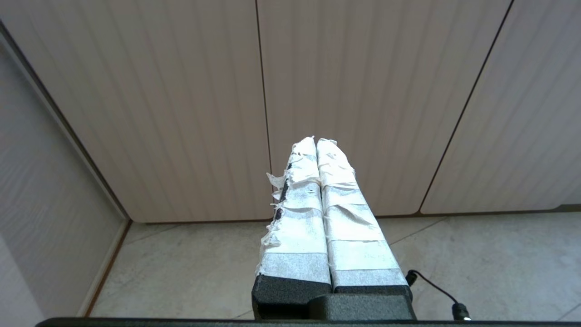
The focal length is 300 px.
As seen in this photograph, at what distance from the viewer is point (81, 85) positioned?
1.867 feet

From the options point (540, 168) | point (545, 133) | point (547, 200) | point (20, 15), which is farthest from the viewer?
point (547, 200)

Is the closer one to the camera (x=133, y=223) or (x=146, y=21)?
(x=146, y=21)

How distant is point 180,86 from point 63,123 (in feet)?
1.059

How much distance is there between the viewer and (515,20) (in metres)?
0.501

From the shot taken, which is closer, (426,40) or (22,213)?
(426,40)

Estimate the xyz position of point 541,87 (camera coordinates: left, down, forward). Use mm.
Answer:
(-516, -163, 593)

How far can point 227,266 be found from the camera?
826mm

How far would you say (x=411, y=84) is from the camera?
58.1 cm

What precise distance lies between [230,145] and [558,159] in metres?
0.821

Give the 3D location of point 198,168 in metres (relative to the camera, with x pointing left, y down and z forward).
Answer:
(0.224, 0.003, 0.729)

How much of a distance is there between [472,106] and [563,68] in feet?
0.543

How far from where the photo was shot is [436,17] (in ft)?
1.627

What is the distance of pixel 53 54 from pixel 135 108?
0.516ft

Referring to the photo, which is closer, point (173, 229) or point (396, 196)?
point (396, 196)

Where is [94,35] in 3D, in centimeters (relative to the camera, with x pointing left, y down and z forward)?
(33.6, -22.7, 50.4)

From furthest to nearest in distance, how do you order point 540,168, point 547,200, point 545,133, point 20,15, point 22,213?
point 547,200
point 540,168
point 545,133
point 22,213
point 20,15

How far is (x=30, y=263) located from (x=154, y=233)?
333 mm

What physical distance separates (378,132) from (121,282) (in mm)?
774

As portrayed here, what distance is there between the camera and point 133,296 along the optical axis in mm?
766

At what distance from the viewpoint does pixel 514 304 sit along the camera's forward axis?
724mm

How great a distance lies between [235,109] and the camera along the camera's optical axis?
61.1 centimetres

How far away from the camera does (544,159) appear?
73.4cm
